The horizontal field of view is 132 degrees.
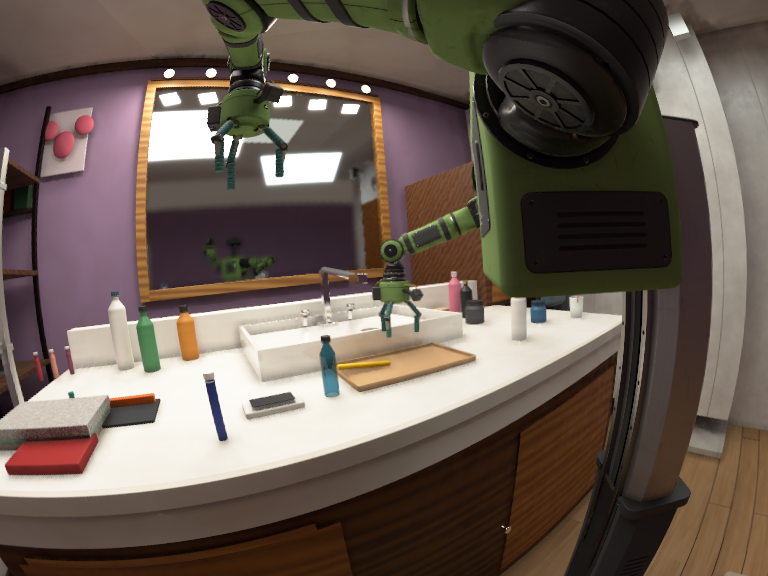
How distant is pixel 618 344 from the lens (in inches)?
43.58

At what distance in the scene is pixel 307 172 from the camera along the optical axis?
6.605ft

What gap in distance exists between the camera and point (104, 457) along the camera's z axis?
38.3 cm

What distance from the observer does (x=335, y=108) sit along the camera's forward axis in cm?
208.7

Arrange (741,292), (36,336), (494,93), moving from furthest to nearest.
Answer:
(36,336) → (741,292) → (494,93)

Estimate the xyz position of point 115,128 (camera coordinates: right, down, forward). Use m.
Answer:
(-1.623, -0.964, 1.379)

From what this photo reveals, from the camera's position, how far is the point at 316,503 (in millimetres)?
477

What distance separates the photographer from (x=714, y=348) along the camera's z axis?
1187mm

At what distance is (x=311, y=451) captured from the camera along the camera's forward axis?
1.582ft

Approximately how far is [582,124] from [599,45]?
0.050m

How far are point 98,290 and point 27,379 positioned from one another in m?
0.808

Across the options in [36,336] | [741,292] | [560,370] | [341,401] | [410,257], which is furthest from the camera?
[410,257]

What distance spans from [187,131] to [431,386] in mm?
1940

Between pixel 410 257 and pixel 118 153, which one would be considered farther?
pixel 410 257

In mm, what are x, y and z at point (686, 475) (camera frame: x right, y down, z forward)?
(1610, 998, 1035)

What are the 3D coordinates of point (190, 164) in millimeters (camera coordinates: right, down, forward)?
(-1137, -726, 1632)

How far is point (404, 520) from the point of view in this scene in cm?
62.4

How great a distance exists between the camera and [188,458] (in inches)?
17.07

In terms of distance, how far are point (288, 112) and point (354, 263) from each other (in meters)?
1.120

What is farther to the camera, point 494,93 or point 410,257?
point 410,257

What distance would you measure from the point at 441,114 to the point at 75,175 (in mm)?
2821

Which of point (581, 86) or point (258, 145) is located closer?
point (581, 86)

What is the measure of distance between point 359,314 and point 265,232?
33.69 inches
